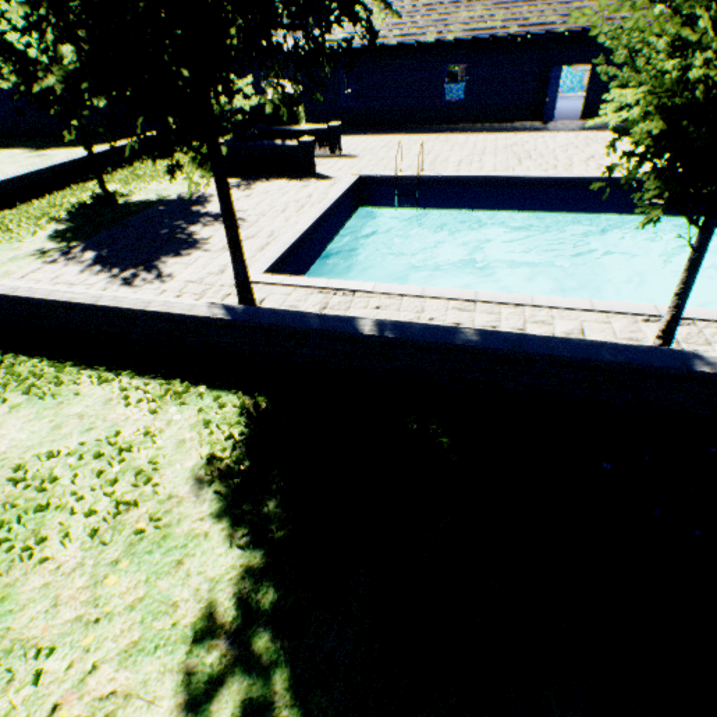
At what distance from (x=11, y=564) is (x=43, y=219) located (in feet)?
37.9

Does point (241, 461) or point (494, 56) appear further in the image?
point (494, 56)

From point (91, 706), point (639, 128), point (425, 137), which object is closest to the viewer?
point (91, 706)

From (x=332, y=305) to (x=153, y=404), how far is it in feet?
10.2

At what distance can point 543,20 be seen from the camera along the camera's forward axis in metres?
18.4

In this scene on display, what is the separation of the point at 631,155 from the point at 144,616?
6.19 m

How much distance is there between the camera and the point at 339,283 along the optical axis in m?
7.73

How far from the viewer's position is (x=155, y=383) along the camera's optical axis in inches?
225

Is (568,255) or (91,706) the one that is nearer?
(91,706)

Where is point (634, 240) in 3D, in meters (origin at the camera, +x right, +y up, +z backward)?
(7.99, 3.49, -13.25)

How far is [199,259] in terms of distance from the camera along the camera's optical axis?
900cm

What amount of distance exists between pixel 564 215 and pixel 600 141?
18.3 feet

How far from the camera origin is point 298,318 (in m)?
5.32

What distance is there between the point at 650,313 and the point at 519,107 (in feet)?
58.3

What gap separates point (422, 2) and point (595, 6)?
731 centimetres

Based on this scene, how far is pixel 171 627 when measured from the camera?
336 centimetres

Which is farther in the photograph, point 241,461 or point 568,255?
point 568,255

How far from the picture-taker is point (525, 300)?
276 inches

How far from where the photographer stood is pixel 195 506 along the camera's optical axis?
420cm

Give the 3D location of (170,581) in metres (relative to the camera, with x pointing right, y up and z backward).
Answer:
(-1.53, -1.79, -3.64)

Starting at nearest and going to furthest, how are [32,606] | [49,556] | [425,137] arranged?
[32,606] → [49,556] → [425,137]

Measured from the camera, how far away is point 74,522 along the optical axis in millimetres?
4083

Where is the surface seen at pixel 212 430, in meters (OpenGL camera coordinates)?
(-1.64, -0.79, -4.93)
